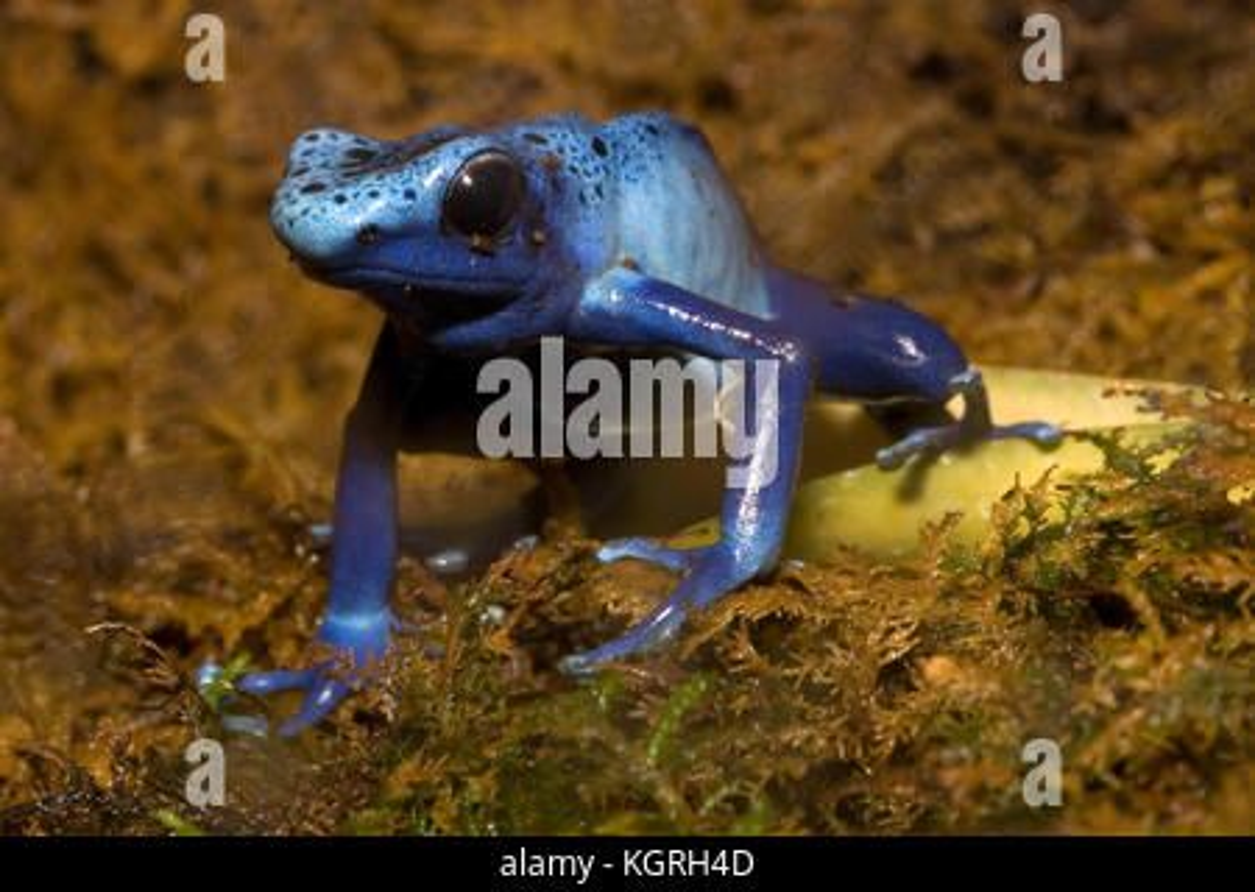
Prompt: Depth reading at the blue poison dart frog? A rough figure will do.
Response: about 11 centimetres

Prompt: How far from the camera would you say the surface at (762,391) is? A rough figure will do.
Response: about 10 centimetres

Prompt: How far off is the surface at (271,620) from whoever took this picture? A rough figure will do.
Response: about 12 centimetres

